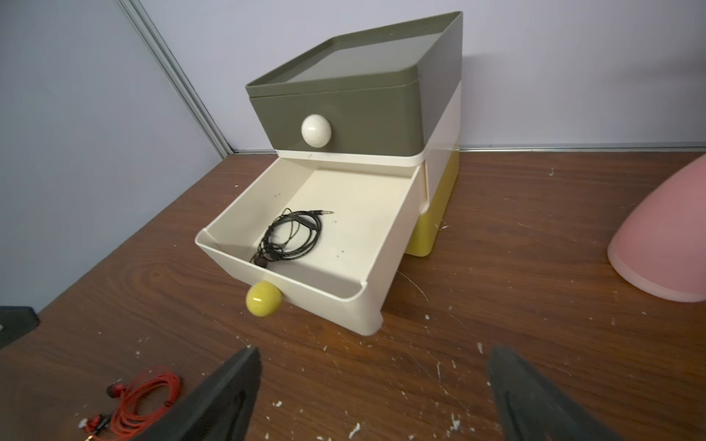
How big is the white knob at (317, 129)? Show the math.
True size ≈ 2.8 cm
Endpoints: (306, 141), (327, 120)
Apparent size = √((327 - 306)² + (141 - 120)²) = 30 px
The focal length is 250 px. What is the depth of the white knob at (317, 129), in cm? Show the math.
Depth = focal length · true size / apparent size = 250 · 2.8 / 30 = 23.3 cm
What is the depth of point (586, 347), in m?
0.230
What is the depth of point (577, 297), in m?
0.261
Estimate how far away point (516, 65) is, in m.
0.385
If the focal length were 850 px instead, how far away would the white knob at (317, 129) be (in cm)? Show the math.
Depth = focal length · true size / apparent size = 850 · 2.8 / 30 = 79.3 cm
